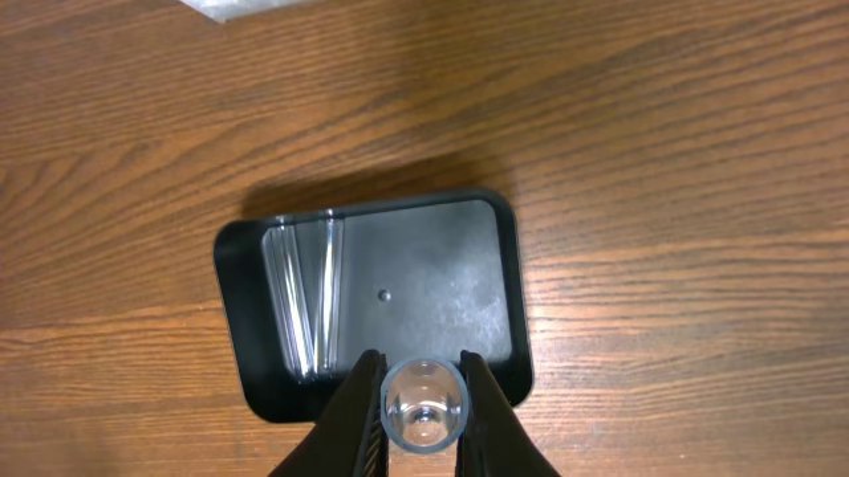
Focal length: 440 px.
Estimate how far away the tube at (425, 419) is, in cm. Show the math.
Actual size ~ 1.7 cm
Edges: (425, 359), (425, 453)
Size in the image = 453 - 359 = 94 px
Distance from the camera = focal length * actual size / size in the image = 440 * 1.7 / 94 = 8.0 cm
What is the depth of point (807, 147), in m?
0.248
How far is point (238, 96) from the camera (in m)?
0.296
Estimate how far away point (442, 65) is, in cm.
27.2
